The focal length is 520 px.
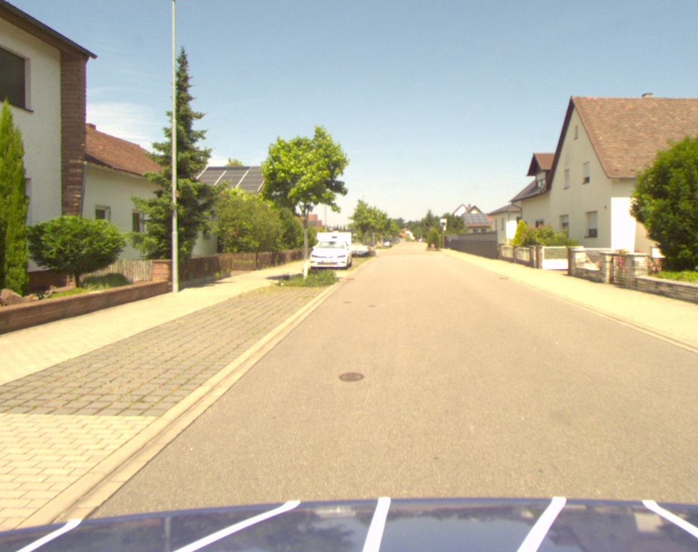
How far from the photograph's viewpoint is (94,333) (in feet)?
30.2

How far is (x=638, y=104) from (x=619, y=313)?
2202 centimetres

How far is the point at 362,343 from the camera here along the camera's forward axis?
26.8 feet

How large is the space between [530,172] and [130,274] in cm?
2951

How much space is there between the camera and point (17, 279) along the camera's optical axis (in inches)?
408

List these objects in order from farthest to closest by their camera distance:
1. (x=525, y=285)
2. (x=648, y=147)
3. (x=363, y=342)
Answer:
1. (x=648, y=147)
2. (x=525, y=285)
3. (x=363, y=342)

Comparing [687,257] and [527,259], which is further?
[527,259]

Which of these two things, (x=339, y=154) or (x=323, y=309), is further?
(x=339, y=154)

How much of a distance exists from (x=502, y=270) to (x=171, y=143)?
550 inches

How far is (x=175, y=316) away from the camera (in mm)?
11077

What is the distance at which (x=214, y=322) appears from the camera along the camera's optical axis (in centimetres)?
1032

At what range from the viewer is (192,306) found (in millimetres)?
12369

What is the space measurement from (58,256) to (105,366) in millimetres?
5492

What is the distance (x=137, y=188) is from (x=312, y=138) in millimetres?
6358

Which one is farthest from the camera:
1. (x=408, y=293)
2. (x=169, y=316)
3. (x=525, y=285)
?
(x=525, y=285)

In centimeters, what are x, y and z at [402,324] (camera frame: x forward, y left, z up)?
(936, -100, -86)

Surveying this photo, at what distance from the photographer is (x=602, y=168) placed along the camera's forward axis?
24377 mm

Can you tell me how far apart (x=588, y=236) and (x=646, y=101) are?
8.26m

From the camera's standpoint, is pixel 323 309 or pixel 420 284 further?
pixel 420 284

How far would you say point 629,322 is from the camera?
9.10 meters

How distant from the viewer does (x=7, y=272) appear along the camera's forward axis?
10.3 m

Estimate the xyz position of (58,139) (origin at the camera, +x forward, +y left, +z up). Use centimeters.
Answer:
(1413, 763, 366)

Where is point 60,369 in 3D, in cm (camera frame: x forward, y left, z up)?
(688, 358, -115)
